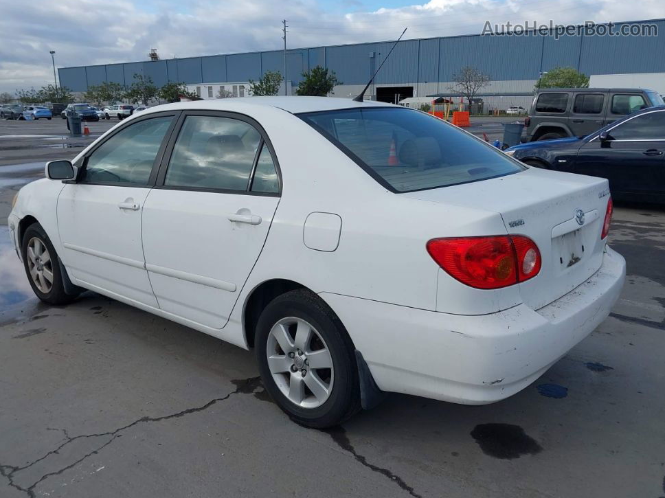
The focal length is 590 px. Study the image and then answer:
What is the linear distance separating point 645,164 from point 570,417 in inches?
259

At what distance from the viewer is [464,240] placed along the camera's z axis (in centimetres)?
244

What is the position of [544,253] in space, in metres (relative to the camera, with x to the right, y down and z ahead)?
(0.97, 0.02, 2.71)

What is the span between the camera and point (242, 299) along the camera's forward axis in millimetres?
3209

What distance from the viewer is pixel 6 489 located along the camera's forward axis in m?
2.64

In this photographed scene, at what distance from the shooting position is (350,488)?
261 cm

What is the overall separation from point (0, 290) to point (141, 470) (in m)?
3.49

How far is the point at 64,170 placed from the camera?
14.0 ft

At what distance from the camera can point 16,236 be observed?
5089 mm

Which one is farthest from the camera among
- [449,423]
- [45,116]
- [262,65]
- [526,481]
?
[262,65]

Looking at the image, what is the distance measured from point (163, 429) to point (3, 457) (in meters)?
0.76

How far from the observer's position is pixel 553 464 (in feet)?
9.12

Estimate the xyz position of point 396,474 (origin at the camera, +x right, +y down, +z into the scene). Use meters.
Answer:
(0.30, 1.04, 2.72)

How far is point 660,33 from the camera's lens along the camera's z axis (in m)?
58.5

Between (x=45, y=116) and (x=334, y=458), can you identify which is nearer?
(x=334, y=458)

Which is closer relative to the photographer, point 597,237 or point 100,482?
point 100,482

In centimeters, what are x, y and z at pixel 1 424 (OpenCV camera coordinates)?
(-178, 94, 317)

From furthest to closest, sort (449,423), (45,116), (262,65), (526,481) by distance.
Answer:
(262,65)
(45,116)
(449,423)
(526,481)

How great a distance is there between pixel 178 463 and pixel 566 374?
237 cm

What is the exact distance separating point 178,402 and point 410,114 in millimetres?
2294

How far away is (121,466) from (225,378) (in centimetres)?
99

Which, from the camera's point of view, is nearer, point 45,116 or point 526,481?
point 526,481

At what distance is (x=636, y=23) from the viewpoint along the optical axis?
58276 mm
